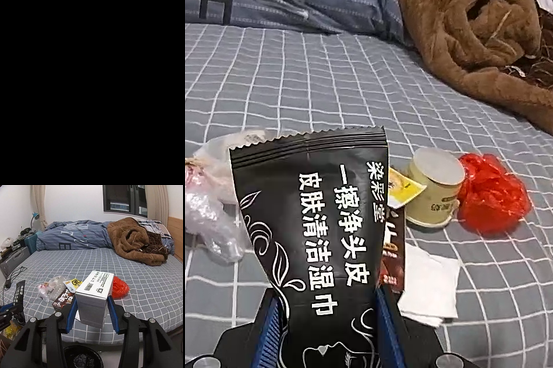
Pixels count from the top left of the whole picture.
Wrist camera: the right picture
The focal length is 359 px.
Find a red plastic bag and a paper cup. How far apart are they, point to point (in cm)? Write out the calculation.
Red plastic bag: at (493, 193), depth ≈ 41.5 cm
Paper cup: at (434, 187), depth ≈ 38.0 cm
Offset in the image plane ≈ 9.0 cm
Depth offset = 41.5 − 38.0 = 3.5 cm
Total distance = √(offset in the image plane² + depth offset²) = √(9.0² + 3.5²) = 9.7 cm
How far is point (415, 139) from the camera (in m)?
0.554
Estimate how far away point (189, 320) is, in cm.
27.6
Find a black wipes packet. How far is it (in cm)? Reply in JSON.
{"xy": [315, 240], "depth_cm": 11.6}
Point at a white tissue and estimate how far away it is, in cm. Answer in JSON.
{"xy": [432, 289], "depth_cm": 34.1}
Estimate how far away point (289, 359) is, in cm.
10.8
